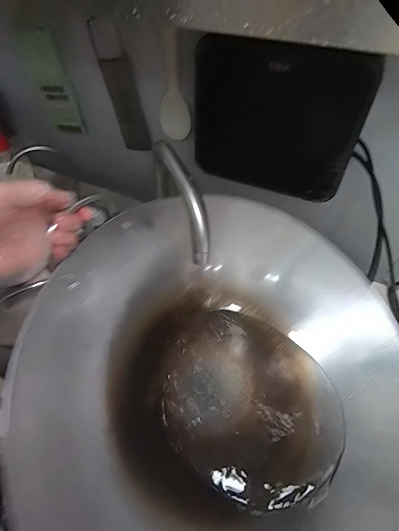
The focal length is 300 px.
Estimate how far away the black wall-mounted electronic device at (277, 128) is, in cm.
49.4
